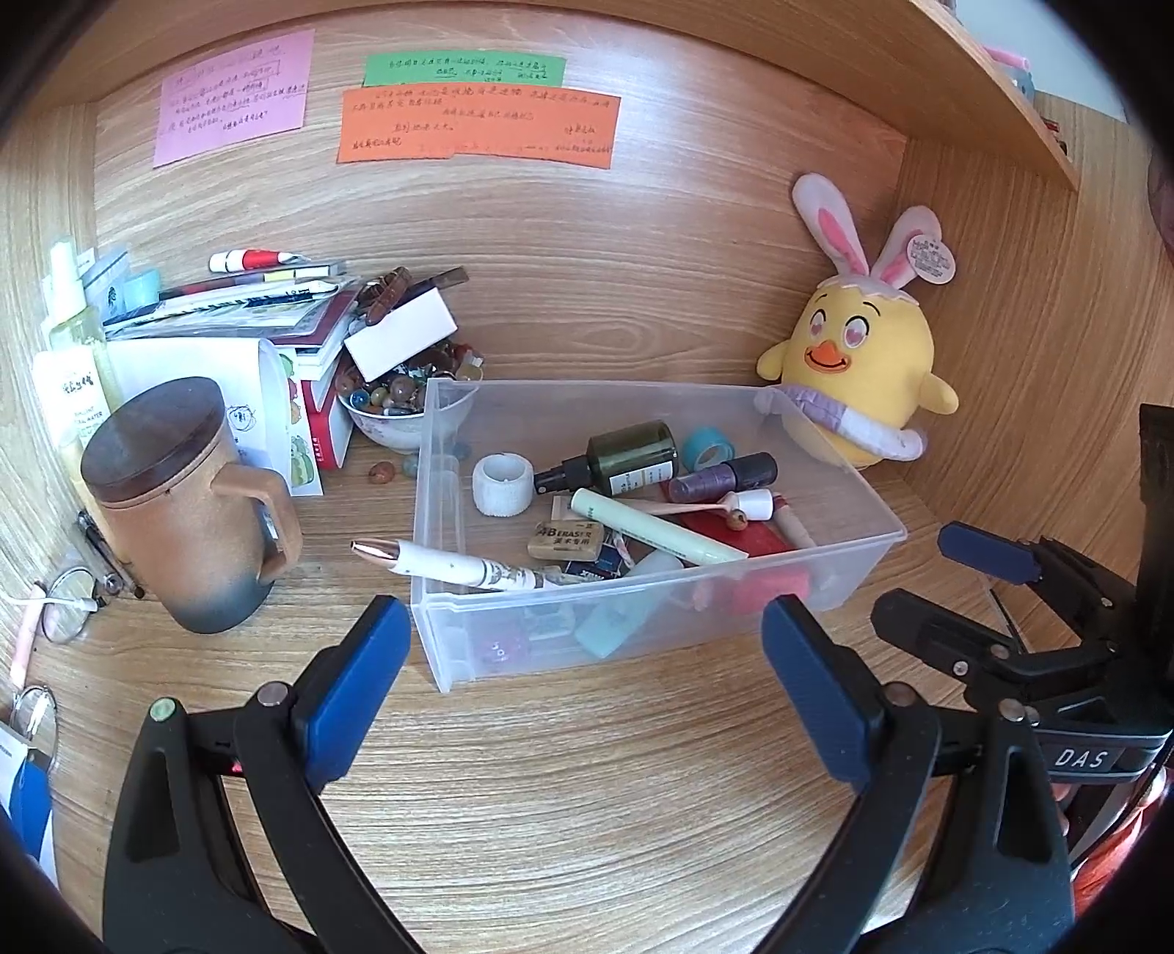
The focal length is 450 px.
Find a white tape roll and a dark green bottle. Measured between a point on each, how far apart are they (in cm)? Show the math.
White tape roll: at (501, 483), depth ≈ 27.0 cm
Dark green bottle: at (632, 459), depth ≈ 29.1 cm
Offset across the image ≈ 8.2 cm
Depth offset = 29.1 - 27.0 = 2.1 cm
Distance = √(offset across the image² + depth offset²) = √(8.2² + 2.1²) = 8.5 cm
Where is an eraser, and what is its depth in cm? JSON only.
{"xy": [569, 541], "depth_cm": 25.1}
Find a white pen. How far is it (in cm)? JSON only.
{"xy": [441, 562], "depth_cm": 15.1}
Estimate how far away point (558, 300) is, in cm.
36.1
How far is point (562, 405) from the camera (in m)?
0.291
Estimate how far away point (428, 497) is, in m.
0.187
